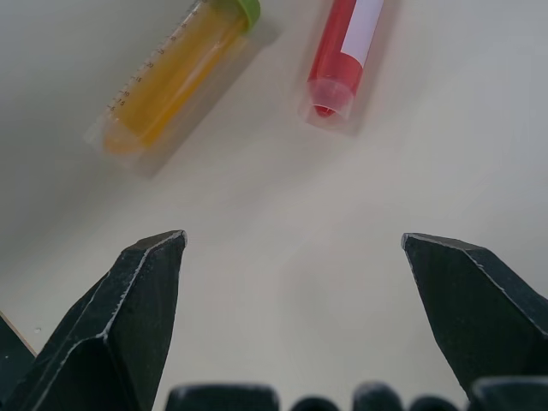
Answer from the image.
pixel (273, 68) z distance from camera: 20.1 centimeters
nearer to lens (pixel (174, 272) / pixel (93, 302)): pixel (93, 302)
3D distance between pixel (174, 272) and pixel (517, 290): 7.7 centimeters
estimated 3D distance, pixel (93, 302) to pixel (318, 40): 19.6 centimeters
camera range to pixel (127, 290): 6.3 centimeters
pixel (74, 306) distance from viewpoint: 6.2 centimeters
